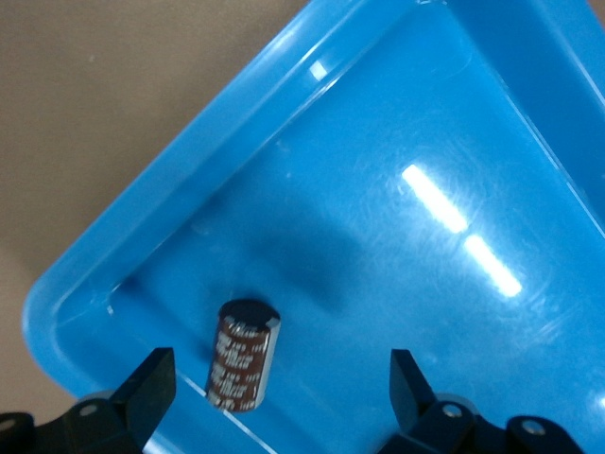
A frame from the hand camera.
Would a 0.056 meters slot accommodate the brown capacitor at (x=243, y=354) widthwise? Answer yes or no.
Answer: yes
